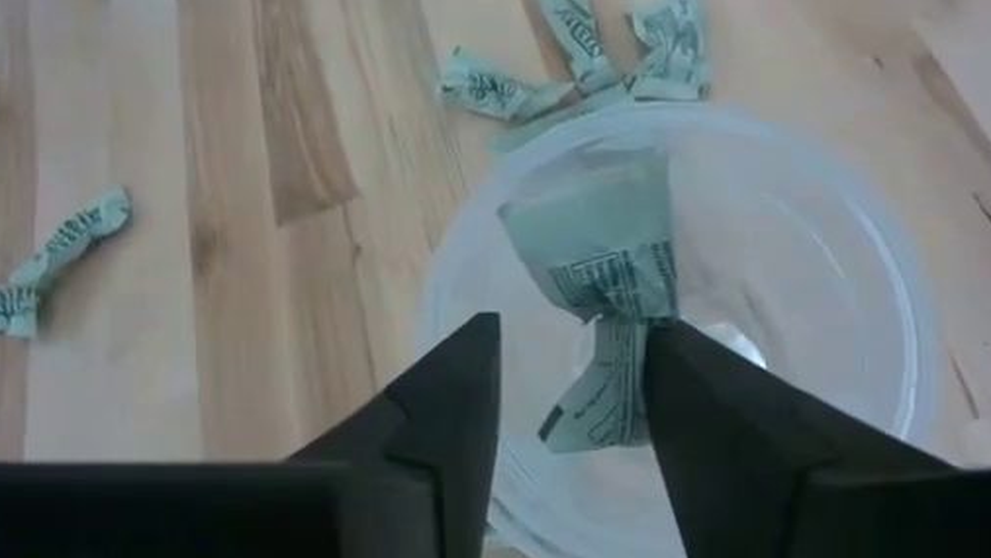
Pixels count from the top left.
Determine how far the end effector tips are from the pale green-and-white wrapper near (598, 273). around 1.1 centimetres
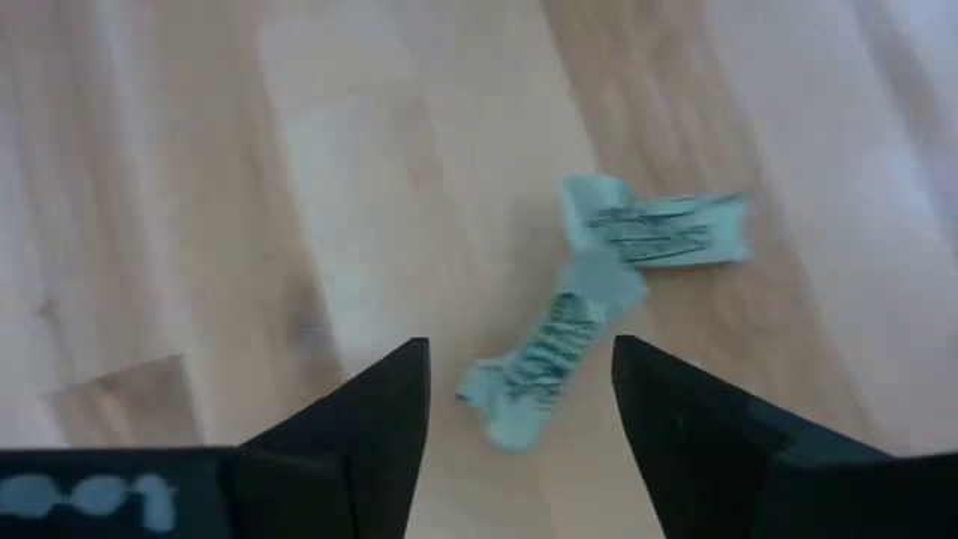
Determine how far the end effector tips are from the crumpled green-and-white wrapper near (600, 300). around 2.9 centimetres
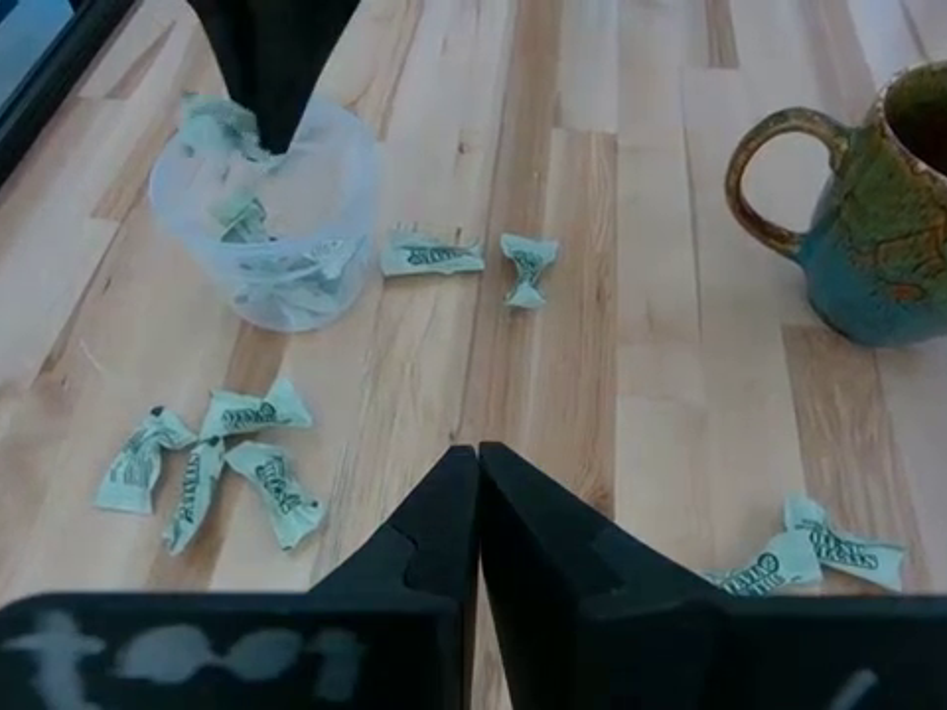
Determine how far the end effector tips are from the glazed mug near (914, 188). around 24.9 centimetres
